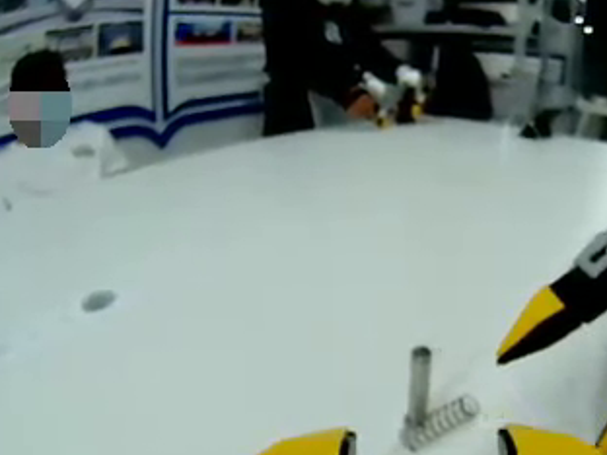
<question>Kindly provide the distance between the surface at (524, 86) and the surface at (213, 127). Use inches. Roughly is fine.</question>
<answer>roughly 73 in</answer>
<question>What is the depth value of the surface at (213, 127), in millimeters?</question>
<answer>roughly 2351 mm</answer>
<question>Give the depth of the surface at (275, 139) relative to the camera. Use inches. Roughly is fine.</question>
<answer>roughly 47 in</answer>
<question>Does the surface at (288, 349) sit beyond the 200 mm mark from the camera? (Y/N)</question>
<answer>Y</answer>
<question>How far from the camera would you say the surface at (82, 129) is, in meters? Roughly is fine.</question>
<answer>roughly 1.20 m</answer>
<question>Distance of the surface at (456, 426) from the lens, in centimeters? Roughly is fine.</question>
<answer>roughly 22 cm</answer>
